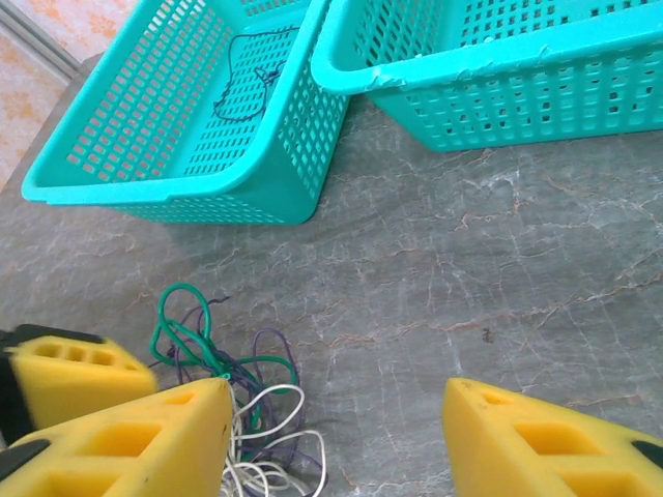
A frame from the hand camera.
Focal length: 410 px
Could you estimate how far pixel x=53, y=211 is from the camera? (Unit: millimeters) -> Looks like 523 millimeters.
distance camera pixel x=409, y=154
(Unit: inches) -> It's roughly 11.9 inches from the lens.
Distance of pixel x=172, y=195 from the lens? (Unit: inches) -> Estimated at 9.0 inches.
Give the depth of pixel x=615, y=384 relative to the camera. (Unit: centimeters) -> 18.5 centimeters from the camera.
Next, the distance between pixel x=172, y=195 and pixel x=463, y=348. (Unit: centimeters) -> Approximately 18.4 centimeters.
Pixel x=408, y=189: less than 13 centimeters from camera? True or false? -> false
